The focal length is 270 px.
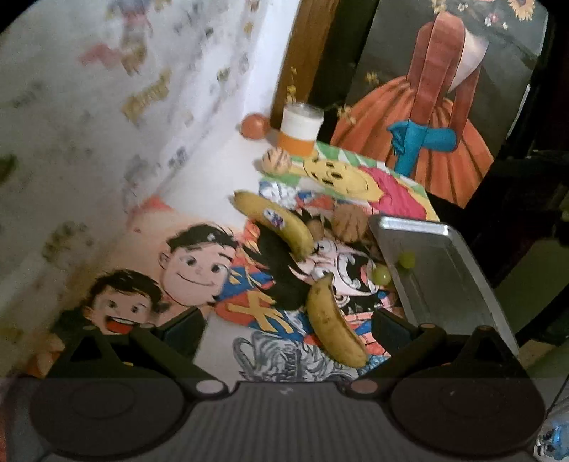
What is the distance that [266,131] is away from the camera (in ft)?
1.79

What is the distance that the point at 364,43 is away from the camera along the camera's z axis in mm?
578

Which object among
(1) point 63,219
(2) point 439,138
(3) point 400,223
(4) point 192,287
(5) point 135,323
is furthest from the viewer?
(2) point 439,138

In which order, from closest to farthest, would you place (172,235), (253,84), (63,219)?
(63,219) < (172,235) < (253,84)

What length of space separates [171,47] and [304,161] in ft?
1.28

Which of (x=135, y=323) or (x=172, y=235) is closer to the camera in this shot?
(x=135, y=323)

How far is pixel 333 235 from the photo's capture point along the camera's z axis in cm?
37.1

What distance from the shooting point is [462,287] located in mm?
345

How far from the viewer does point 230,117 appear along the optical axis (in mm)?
508

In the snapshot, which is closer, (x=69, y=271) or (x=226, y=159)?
(x=69, y=271)

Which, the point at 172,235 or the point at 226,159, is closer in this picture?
the point at 172,235

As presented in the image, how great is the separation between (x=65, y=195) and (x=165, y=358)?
14.6 centimetres

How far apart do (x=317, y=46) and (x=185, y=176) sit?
406 millimetres

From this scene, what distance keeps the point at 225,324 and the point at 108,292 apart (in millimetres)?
121

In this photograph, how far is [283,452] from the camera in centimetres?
3.7

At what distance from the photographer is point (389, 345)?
109mm

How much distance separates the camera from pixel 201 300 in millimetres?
242

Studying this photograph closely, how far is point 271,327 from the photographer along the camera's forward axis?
0.773 feet

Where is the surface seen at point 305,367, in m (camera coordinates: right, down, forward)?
(0.016, 0.106, 0.216)

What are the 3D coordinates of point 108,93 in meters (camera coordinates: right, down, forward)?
(-0.128, -0.110, 0.133)

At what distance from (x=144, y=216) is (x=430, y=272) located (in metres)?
0.40

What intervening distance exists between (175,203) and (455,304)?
0.42 meters

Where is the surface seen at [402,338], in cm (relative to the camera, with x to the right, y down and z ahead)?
(4.8, 3.8, 9.9)
